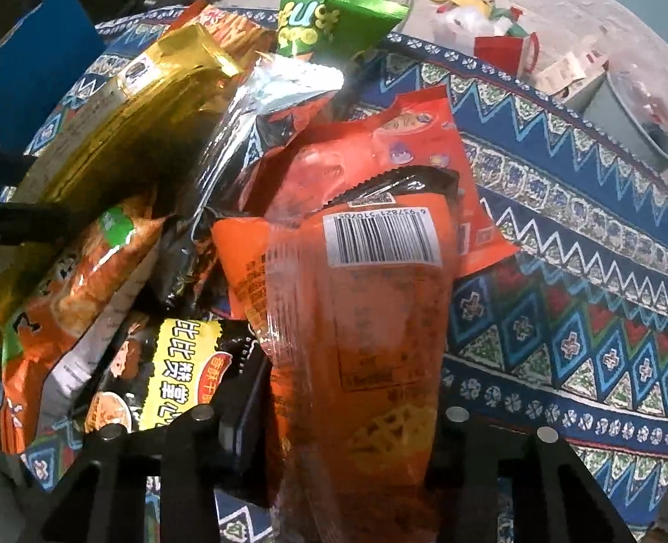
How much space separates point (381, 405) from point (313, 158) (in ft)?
0.360

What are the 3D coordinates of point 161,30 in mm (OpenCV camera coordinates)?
(-164, -232, 203)

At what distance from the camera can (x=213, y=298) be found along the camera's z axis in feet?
0.504

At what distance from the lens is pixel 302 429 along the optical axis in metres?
0.075

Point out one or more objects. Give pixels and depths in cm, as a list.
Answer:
- barcode (382,238): 8.5 cm

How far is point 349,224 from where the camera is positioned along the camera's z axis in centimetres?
8.7

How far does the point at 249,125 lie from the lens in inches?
4.78

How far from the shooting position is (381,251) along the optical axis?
0.082 m

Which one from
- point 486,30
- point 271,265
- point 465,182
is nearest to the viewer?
point 271,265

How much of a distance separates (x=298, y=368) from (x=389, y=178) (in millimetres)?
72

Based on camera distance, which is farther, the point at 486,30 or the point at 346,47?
the point at 486,30

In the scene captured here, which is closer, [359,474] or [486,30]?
[359,474]

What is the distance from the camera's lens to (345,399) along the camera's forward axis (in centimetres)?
7.4

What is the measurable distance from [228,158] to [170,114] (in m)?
0.034

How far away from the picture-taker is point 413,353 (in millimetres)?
76

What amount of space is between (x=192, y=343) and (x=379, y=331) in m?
0.083

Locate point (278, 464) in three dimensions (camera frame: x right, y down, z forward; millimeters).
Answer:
(-15, 55, 77)

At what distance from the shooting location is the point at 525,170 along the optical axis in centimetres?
16.6
